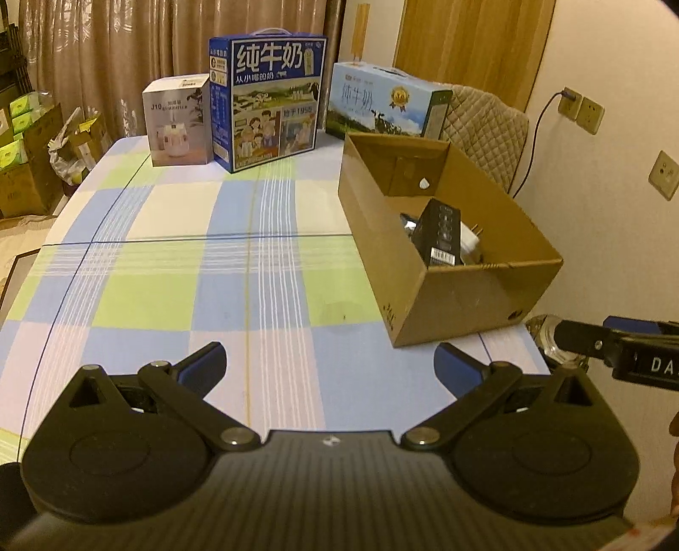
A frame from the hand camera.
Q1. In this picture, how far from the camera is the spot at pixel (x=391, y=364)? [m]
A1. 0.351

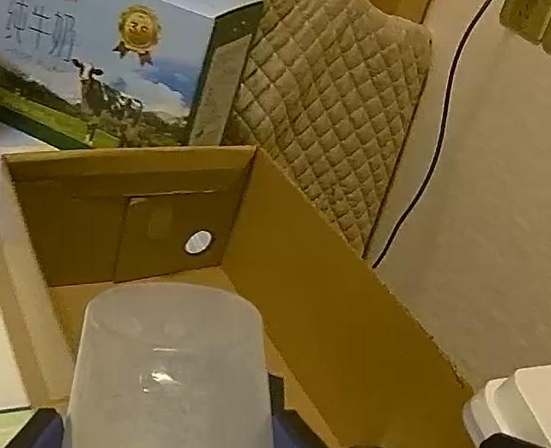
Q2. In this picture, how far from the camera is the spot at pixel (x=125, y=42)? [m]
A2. 0.591

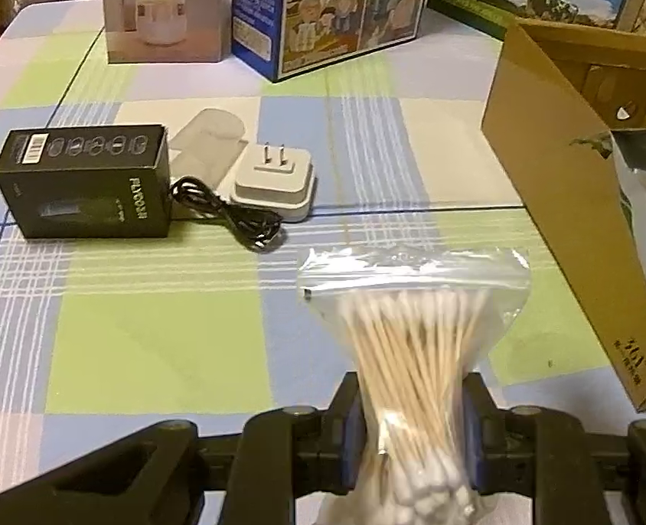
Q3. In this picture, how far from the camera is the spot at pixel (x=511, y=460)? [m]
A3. 0.095

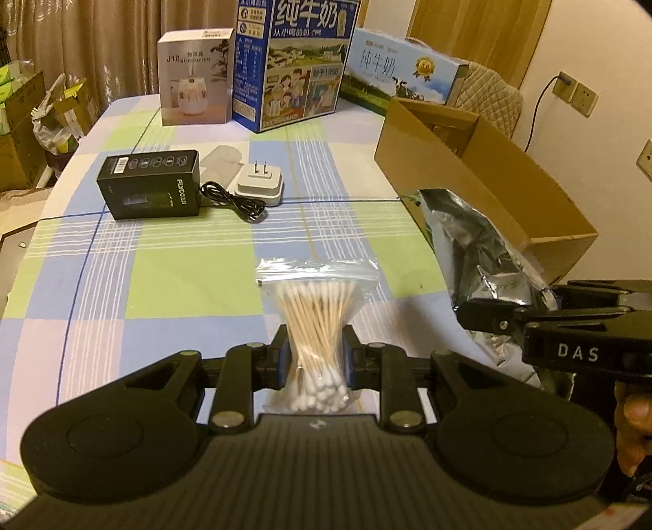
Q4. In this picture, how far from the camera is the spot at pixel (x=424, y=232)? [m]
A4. 0.418

